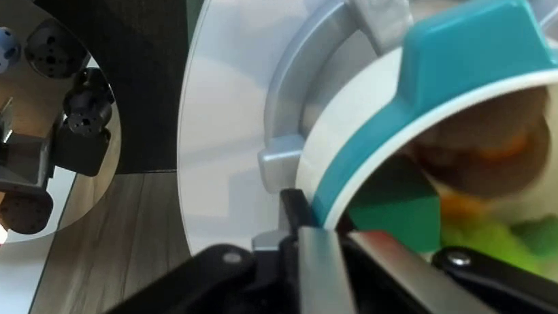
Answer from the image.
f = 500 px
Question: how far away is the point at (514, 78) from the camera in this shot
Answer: ~12.7cm

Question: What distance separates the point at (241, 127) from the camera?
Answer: ~21.5cm

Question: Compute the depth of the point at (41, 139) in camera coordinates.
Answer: ~73.4cm

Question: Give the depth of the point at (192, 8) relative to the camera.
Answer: ~63.0cm

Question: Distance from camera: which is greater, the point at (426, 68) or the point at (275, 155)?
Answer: the point at (275, 155)

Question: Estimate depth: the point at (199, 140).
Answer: ~21.5cm

